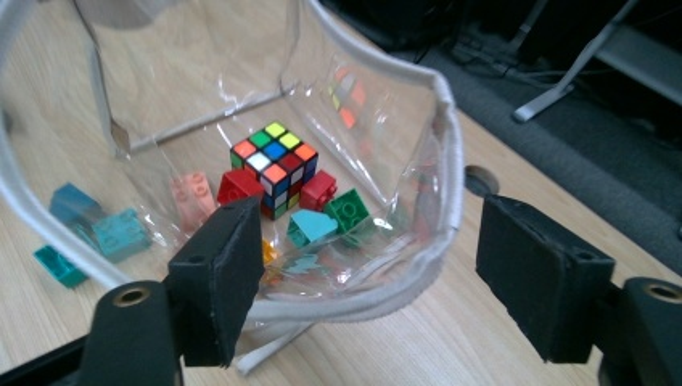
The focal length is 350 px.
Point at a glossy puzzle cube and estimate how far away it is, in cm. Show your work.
Position in the image: (277, 158)
Edge pixels: (257, 132), (298, 195)
Apparent size = sqrt((298 - 257)^2 + (195 - 132)^2) = 75 px
Physical size ≈ 6.8 cm
Depth = focal length * physical size / apparent size = 350 * 6.8 / 75 = 31.7 cm
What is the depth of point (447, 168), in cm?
15.7
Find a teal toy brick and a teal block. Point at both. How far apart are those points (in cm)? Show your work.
Teal toy brick: at (121, 237), depth ≈ 27.8 cm
Teal block: at (69, 280), depth ≈ 25.8 cm
Offset across the image ≈ 4.0 cm
Depth offset = 27.8 - 25.8 = 2.0 cm
Total distance = sqrt(offset across the image^2 + depth offset^2) = sqrt(4.0^2 + 2.0^2) = 4.5 cm
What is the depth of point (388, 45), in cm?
172.0
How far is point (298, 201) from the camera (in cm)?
34.4
